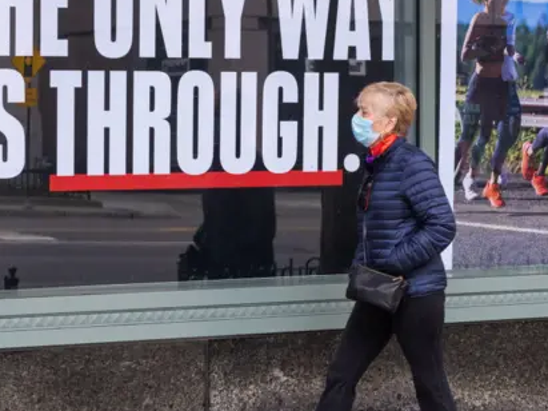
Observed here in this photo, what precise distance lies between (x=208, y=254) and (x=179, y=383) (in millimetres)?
665

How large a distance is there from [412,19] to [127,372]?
2.46 m

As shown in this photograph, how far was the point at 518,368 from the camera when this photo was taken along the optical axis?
15.2m

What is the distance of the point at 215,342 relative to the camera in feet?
45.8

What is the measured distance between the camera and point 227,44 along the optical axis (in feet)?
46.4

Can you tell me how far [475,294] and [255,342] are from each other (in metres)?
1.27

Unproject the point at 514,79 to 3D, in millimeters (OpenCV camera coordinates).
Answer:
(1186, -623, 15508)

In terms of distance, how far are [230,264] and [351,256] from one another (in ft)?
2.56

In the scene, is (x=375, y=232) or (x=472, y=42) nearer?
(x=375, y=232)

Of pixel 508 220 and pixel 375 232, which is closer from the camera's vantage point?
pixel 375 232

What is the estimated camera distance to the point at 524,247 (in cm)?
1557

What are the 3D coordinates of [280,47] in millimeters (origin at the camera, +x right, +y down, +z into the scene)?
(31, -723, 14365)

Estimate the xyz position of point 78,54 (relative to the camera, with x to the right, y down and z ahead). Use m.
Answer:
(-0.84, -0.65, 13.51)

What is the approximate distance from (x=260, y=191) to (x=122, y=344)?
1.15 metres

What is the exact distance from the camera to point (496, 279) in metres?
15.0

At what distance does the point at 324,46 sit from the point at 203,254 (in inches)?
46.1

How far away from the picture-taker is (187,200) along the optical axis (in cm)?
1403

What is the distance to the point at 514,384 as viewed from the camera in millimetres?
15172

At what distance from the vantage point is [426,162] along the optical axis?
1269cm

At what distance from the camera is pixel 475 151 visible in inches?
606
